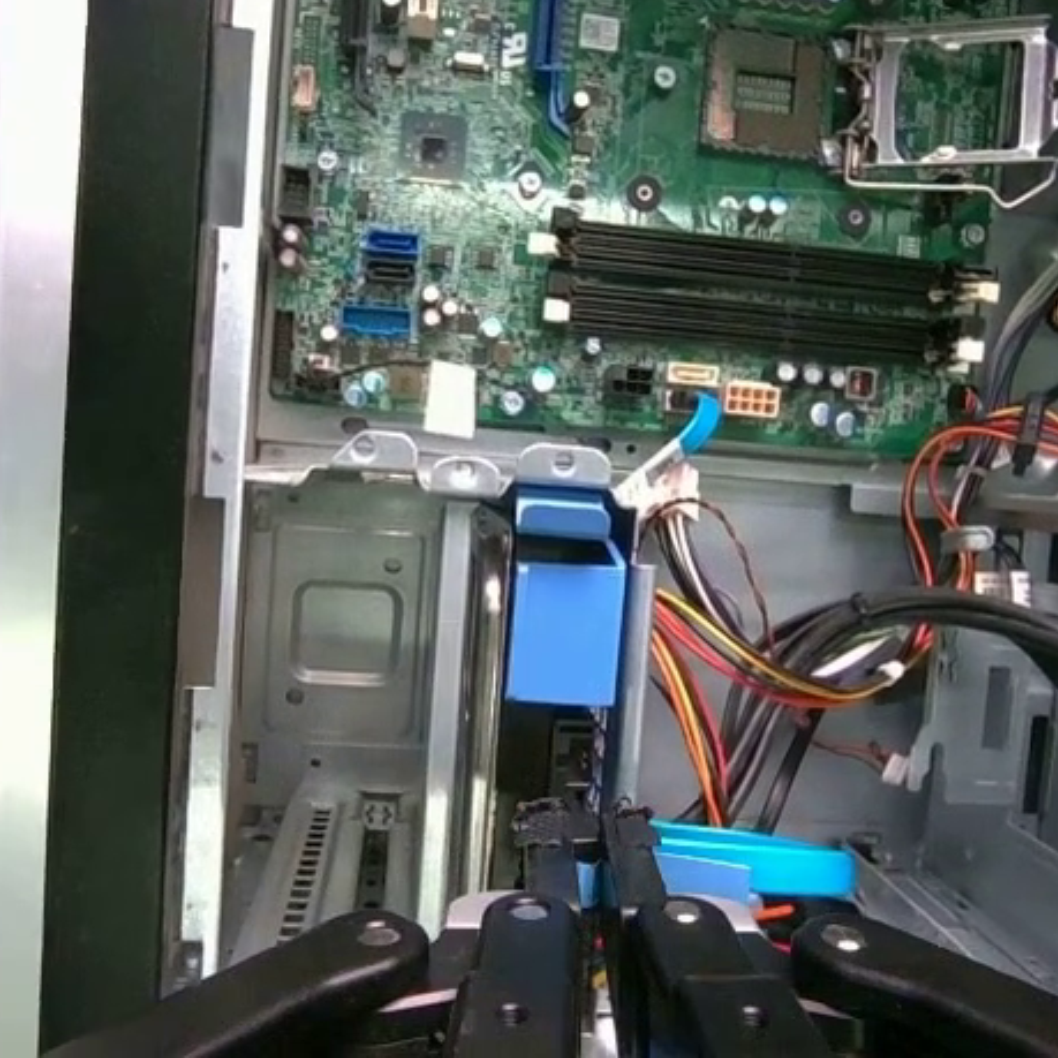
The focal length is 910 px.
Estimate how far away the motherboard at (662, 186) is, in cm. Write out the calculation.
Actual span ~ 24.6 cm
Opposite edges: (278, 162), (992, 207)
Span in the image = sqrt((992 - 278)**2 + (207 - 162)**2) = 715 px
Distance = focal length * actual span / span in the image = 910 * 24.6 / 715 = 31.3 cm
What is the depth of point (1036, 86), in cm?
29.4
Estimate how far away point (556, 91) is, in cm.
28.7
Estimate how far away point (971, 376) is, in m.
0.32
